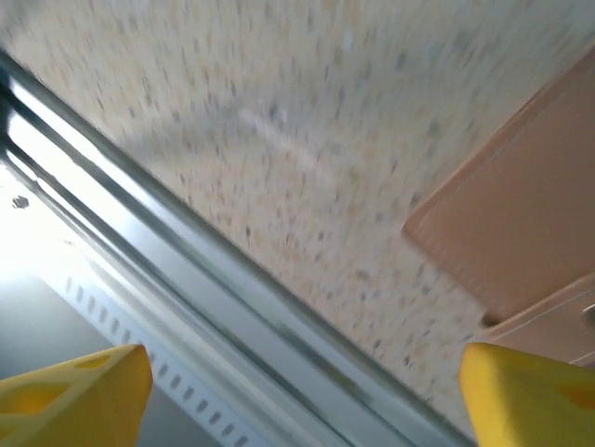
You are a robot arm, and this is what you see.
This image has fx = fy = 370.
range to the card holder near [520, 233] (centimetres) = 12
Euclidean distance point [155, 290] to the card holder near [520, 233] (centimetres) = 18
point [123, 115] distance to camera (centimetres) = 17
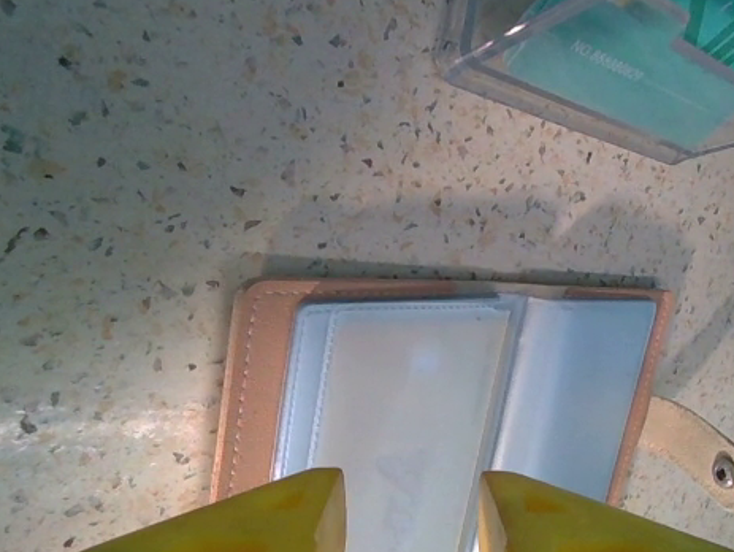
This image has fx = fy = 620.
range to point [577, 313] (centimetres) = 18
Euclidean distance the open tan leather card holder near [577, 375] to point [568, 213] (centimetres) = 5
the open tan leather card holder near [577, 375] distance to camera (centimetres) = 19
